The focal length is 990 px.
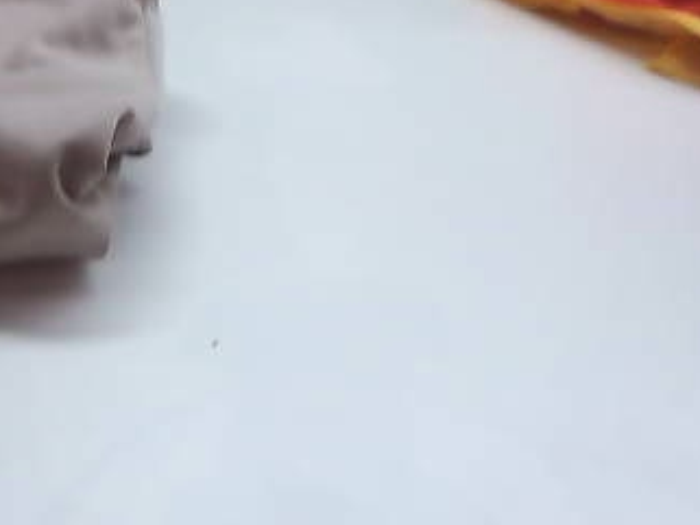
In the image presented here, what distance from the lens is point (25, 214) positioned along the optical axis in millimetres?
308

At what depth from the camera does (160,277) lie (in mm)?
345

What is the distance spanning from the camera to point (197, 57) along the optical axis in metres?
0.495

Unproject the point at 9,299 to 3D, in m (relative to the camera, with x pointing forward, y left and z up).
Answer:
(0.325, 0.114, -0.012)

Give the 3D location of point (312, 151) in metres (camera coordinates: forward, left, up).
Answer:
(0.433, 0.016, 0.049)

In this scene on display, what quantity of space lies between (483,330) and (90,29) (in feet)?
0.628

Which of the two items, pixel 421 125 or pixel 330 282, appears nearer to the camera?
pixel 330 282

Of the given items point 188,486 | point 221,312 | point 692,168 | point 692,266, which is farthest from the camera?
point 692,168

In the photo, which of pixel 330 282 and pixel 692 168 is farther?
pixel 692 168

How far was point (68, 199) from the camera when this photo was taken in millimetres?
313

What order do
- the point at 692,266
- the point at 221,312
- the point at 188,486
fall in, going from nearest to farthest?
the point at 188,486 → the point at 221,312 → the point at 692,266

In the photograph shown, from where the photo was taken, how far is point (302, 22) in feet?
1.800

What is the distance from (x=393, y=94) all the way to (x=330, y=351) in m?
0.198

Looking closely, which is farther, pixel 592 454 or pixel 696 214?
pixel 696 214

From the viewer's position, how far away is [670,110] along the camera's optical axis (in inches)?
20.27

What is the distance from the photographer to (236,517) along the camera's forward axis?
10.52 inches

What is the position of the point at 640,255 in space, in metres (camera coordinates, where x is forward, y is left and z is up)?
(0.400, -0.114, 0.003)

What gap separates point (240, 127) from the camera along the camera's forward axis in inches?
17.36

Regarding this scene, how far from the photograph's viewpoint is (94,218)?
32.1 cm

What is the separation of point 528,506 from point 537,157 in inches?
8.19

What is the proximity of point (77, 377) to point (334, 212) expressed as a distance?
0.440 ft

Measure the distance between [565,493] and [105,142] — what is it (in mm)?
177

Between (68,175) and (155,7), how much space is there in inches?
4.96
